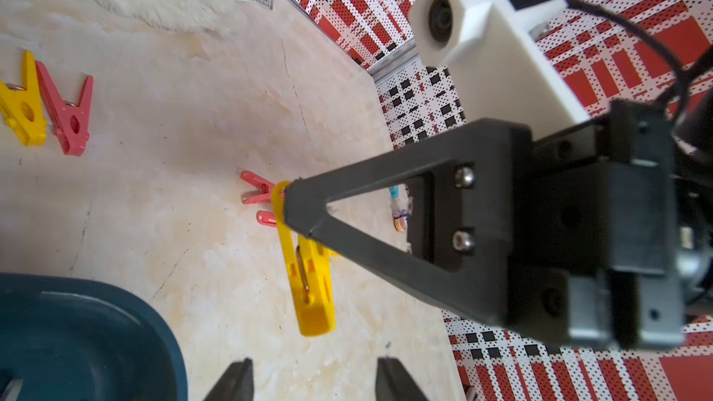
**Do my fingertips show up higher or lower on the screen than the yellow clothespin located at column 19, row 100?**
In the frame, the fingertips appear lower than the yellow clothespin located at column 19, row 100.

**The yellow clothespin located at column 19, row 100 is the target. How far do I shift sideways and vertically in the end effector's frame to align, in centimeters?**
Go 16.2 cm to the left and 6.3 cm up.

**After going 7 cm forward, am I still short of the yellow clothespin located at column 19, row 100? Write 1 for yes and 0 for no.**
1

